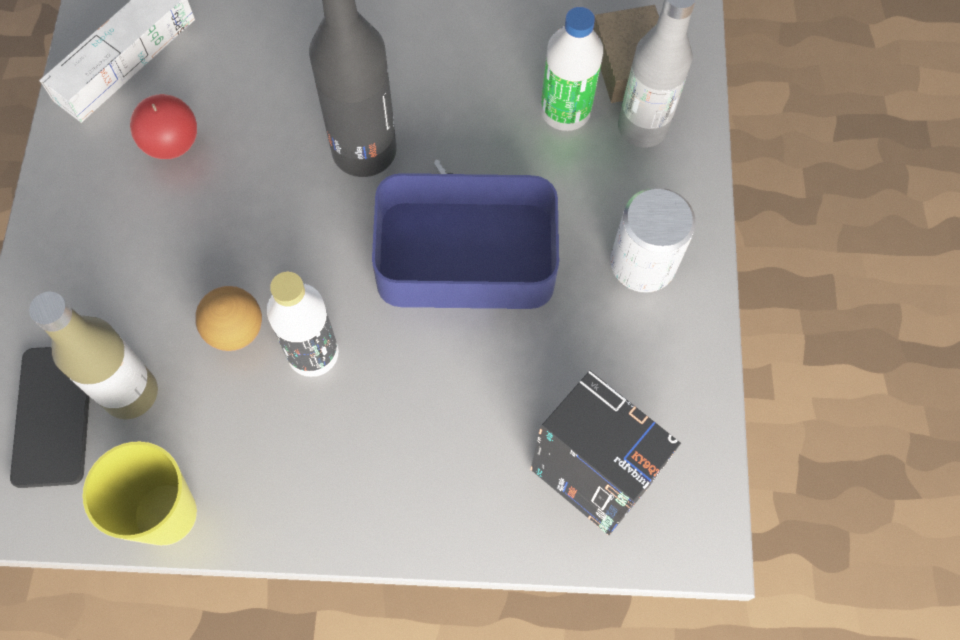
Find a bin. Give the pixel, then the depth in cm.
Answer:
(465,241), 115.9 cm

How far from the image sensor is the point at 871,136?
1.98 metres

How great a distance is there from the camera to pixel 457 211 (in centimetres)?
117.3

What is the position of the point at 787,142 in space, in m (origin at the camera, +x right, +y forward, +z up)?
(0.584, 1.969, 0.337)

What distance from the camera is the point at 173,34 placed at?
1253 millimetres

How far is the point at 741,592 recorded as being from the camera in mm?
1023

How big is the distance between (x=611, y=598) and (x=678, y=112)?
808 mm

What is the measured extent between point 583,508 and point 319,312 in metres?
0.32

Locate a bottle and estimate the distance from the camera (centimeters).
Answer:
(571, 71), 111.1 centimeters

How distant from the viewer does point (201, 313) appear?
1.06 metres

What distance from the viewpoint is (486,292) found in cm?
109.2

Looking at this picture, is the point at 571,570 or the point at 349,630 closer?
the point at 571,570

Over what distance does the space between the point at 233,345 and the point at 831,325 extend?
115.9cm

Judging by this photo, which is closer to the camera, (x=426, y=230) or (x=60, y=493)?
(x=60, y=493)

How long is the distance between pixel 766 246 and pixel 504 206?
2.837 feet

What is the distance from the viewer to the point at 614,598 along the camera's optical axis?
1.65 metres

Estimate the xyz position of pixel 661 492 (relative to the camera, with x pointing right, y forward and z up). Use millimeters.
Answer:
(186, 1059, -176)

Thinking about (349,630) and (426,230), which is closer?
(426,230)

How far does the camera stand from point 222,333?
1057 millimetres
